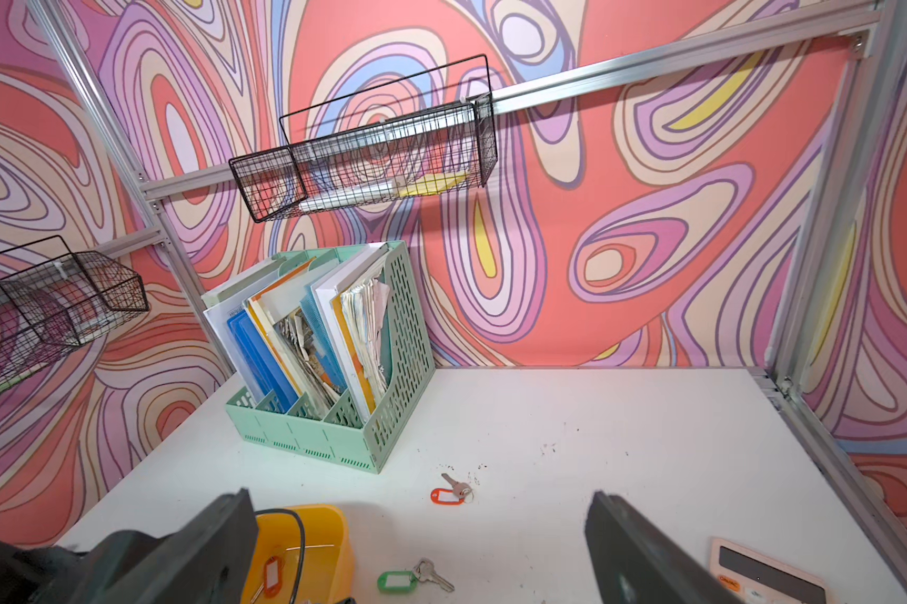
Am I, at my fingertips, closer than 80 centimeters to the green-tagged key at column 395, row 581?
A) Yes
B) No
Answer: A) Yes
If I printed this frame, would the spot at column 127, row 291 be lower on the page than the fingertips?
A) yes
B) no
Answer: B) no
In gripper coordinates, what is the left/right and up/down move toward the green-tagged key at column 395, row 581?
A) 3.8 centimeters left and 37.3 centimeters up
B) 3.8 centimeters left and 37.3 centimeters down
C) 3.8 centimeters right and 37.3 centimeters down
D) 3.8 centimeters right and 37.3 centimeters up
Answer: B) 3.8 centimeters left and 37.3 centimeters down
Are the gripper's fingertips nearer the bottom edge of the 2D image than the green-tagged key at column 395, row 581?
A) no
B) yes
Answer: A) no
